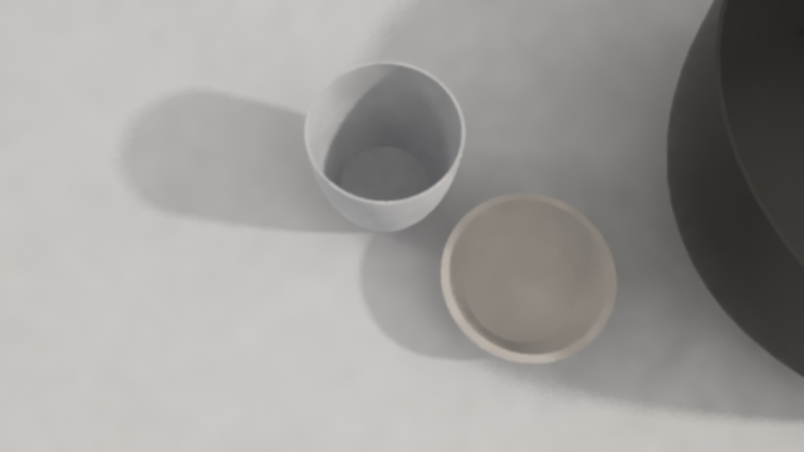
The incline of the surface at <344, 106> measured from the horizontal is 84°.
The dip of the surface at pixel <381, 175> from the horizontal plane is 0°.
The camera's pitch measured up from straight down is 20°.
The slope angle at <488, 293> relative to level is 0°.
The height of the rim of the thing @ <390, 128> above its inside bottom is 6.2 cm.
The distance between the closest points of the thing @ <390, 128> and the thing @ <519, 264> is 1.3 cm.
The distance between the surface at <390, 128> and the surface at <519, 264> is 9.4 cm.
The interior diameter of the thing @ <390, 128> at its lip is 6.6 cm.
